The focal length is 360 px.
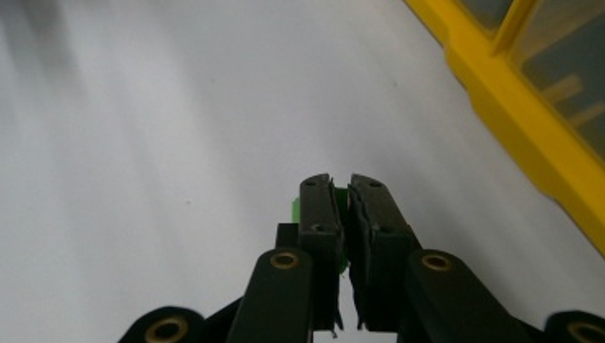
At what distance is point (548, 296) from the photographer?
14.8cm

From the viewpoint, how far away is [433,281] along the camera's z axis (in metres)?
0.063

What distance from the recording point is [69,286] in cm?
18.9

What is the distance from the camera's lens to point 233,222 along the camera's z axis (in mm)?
182

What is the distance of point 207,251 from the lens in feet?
0.590

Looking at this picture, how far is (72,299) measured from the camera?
7.33 inches

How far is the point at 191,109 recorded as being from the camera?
0.209 metres

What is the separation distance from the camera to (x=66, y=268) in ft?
0.632

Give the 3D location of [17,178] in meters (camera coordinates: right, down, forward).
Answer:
(-0.175, 0.004, 0.218)

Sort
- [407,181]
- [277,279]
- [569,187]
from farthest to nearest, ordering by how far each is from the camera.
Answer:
[407,181] > [569,187] > [277,279]

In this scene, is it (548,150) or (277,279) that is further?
(548,150)

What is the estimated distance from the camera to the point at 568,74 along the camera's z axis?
0.130 m

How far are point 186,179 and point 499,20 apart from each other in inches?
6.61

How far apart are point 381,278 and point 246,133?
0.453 ft

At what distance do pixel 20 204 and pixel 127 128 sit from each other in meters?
0.078

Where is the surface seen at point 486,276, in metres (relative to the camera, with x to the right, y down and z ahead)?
(0.080, 0.046, 0.154)

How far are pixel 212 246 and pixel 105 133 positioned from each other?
10.2 cm

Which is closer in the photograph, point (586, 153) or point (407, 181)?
point (586, 153)

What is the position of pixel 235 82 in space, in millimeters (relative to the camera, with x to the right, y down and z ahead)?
(-39, -52, 209)

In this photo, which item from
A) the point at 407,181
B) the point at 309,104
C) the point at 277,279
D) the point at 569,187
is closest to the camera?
the point at 277,279

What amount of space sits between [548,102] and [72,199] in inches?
9.67

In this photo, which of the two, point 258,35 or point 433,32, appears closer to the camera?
point 433,32

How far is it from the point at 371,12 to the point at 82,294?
22.2cm
